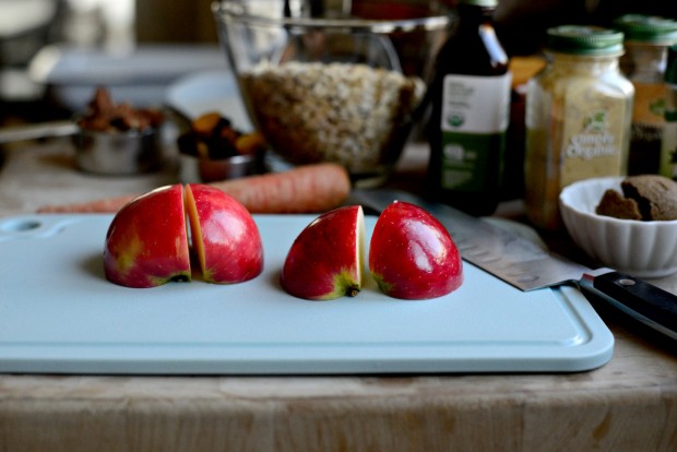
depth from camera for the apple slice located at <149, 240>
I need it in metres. About 0.634 metres.
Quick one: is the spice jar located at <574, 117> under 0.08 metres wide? Yes.
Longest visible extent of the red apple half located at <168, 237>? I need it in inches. About 3.0 inches.
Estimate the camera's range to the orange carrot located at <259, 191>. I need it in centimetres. About 78.9 centimetres.
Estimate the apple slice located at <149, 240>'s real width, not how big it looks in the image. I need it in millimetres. About 42 millimetres.
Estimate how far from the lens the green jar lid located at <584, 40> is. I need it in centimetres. About 70.0 centimetres.
